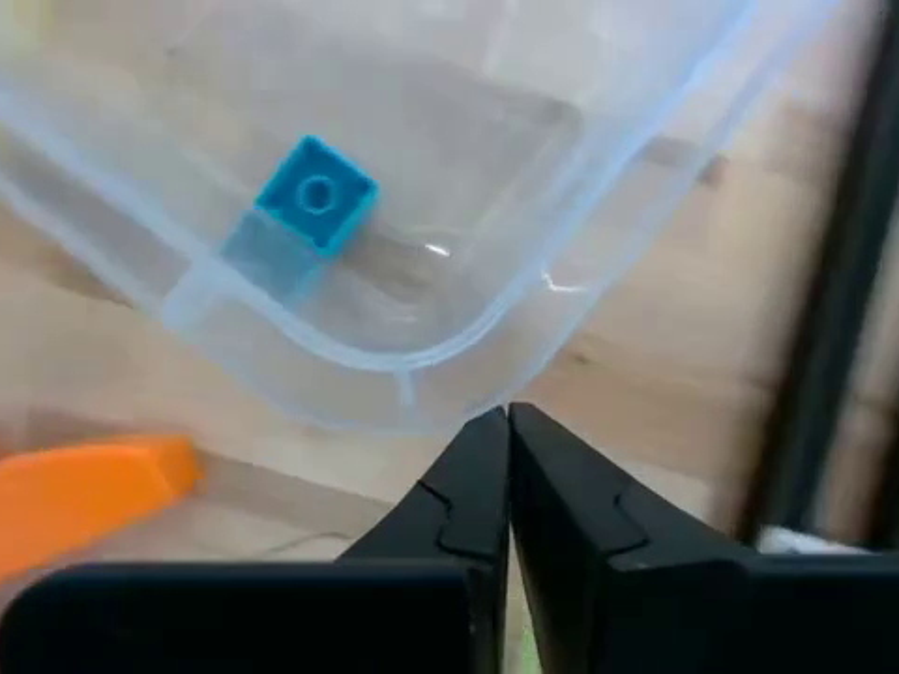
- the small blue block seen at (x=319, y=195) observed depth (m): 0.221
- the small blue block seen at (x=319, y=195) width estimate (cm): 3.3
